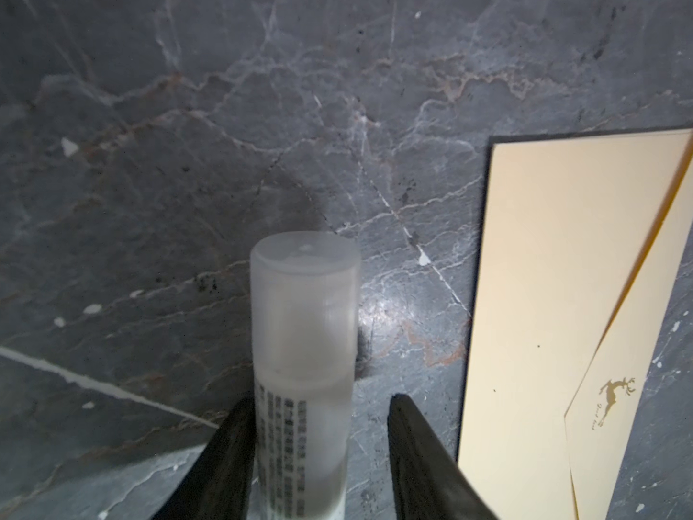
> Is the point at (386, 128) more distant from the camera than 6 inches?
No
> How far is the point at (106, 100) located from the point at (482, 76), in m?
0.094 metres
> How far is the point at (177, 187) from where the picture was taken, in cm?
7.0 centimetres
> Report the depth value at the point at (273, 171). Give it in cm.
7.7 centimetres
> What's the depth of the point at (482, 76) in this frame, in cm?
9.0 centimetres
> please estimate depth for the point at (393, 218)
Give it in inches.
3.7 inches
